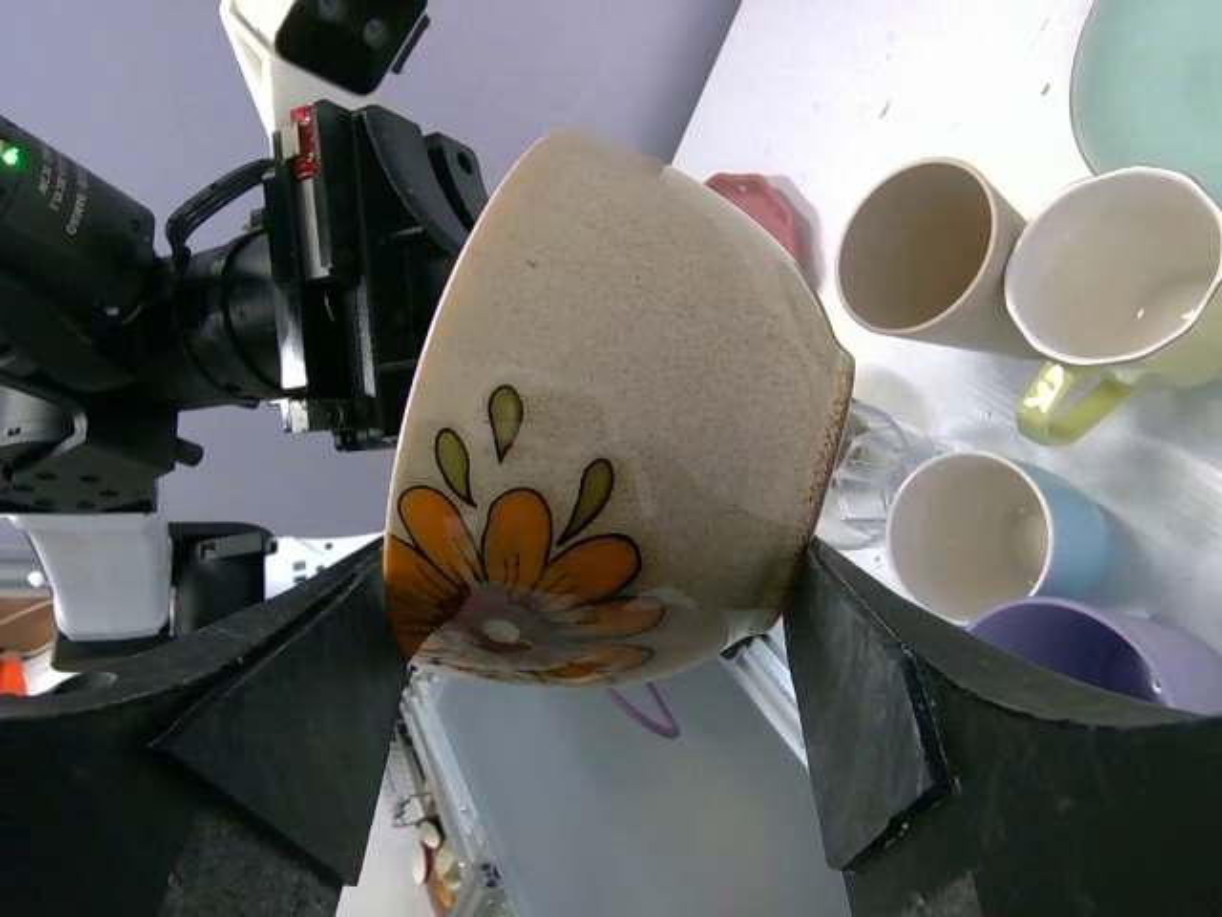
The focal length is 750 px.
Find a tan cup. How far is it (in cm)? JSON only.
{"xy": [930, 237], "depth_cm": 40.3}
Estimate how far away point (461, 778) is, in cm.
92.5
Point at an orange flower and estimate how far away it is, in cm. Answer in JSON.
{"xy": [499, 610], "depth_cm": 11.9}
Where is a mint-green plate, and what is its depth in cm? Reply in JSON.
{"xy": [1148, 65], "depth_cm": 39.6}
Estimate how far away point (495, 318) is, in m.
0.107
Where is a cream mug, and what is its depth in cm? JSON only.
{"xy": [1114, 276], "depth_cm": 34.8}
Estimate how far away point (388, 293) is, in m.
0.222
